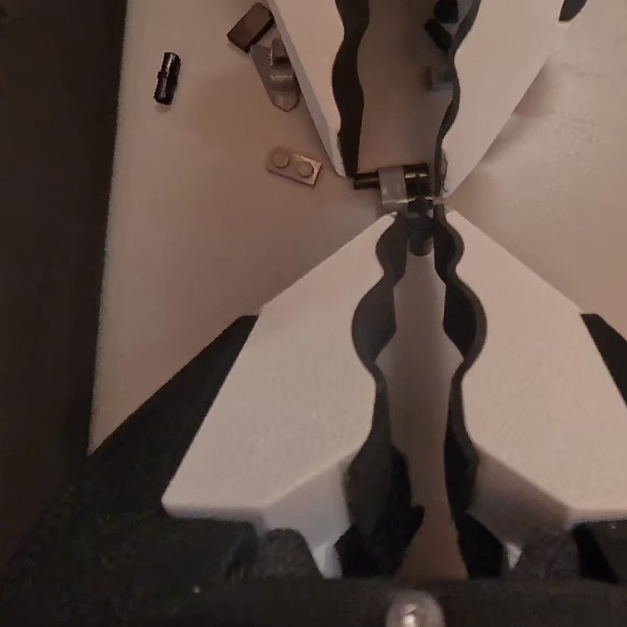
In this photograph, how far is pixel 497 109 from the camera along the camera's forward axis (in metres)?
0.121

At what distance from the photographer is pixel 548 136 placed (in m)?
0.158

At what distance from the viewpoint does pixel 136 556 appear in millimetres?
67

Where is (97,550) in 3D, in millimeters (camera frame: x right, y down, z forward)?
(-22, 26, 68)

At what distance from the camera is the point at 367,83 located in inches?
6.63

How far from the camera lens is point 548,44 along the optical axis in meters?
0.105

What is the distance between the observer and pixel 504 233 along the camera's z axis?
159 millimetres

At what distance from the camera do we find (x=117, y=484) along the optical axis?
0.075m

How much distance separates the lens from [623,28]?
0.510 ft

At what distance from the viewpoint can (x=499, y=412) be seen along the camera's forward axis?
2.88 inches

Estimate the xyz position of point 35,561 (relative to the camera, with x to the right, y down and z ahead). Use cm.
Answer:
(-2.9, 2.7, 6.9)
